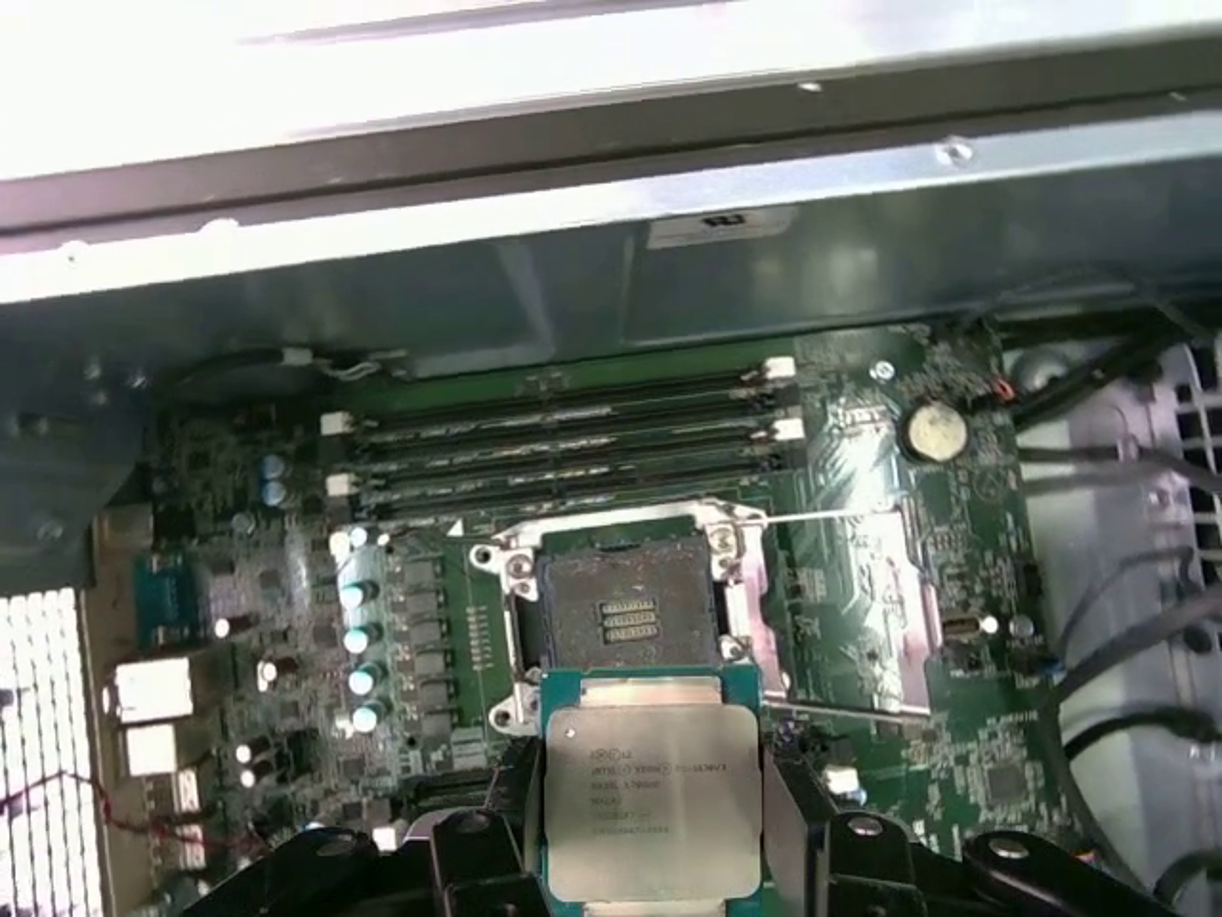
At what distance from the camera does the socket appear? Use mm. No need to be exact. 258 mm
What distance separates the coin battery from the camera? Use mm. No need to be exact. 259 mm
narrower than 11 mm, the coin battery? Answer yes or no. no
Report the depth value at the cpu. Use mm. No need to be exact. 151 mm
